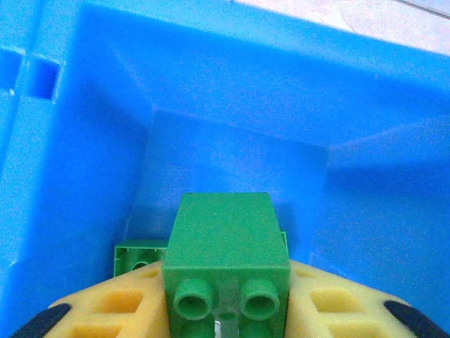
[request] How much space is there between your fingertips and the green brick located at column 225, row 239?
[reply] 2.4 centimeters
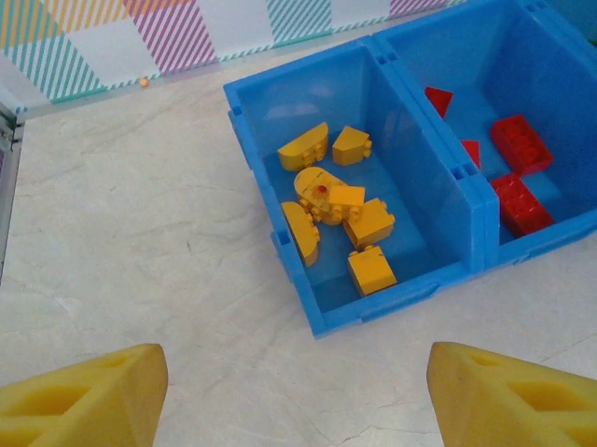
[request] How much space is there between your fingertips and the yellow-orange bricks located at column 340, row 210?
[reply] 25.3 centimeters
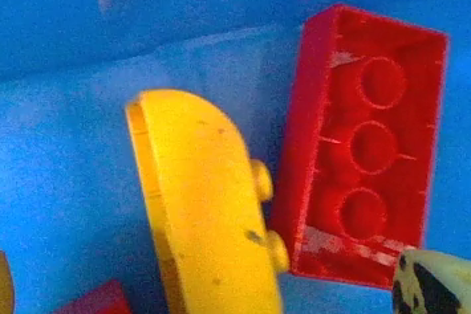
[request] How much space is there between your fingertips and the upturned red brick located at column 368, row 146?
[reply] 5.4 centimeters
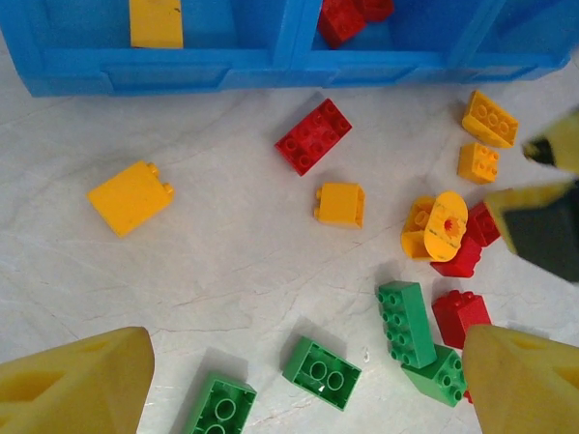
[request] How much space is there between your fingertips and the yellow brick?
[reply] 17.5 centimeters
